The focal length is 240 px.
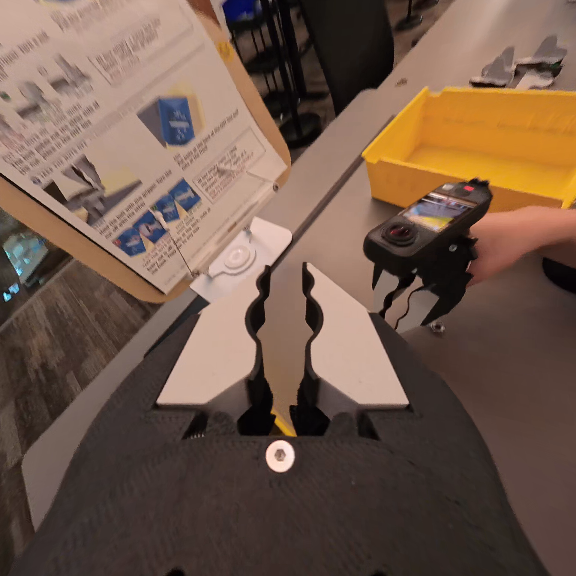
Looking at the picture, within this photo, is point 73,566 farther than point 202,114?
No

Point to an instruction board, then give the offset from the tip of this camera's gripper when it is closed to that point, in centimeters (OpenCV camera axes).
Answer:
[124, 140], offset (-19.3, -16.0, 13.4)

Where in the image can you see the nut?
(438, 327)

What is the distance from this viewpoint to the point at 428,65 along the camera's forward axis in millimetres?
748

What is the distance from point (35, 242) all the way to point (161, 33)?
299.6 cm

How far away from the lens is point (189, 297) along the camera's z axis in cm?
53.0

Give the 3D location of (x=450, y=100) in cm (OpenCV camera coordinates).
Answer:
(30.8, -35.6, 46.0)

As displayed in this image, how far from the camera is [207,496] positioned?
4.5 centimetres

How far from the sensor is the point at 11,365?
1.742 metres

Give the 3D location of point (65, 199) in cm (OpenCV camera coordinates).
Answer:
(-24.8, -9.9, 26.9)

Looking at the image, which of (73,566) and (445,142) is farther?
(445,142)

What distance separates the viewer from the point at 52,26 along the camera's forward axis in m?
0.239

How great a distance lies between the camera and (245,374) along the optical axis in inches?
2.82

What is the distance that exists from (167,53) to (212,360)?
391mm

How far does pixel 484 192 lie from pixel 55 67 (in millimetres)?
425

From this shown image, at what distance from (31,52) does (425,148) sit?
63.4cm

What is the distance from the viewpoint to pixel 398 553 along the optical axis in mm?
39

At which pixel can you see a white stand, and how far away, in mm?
[240, 258], 526 mm

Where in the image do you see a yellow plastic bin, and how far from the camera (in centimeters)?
[467, 140], 48.4 centimeters

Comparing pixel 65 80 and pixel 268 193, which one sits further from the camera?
pixel 268 193

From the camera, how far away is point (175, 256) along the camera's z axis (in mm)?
344
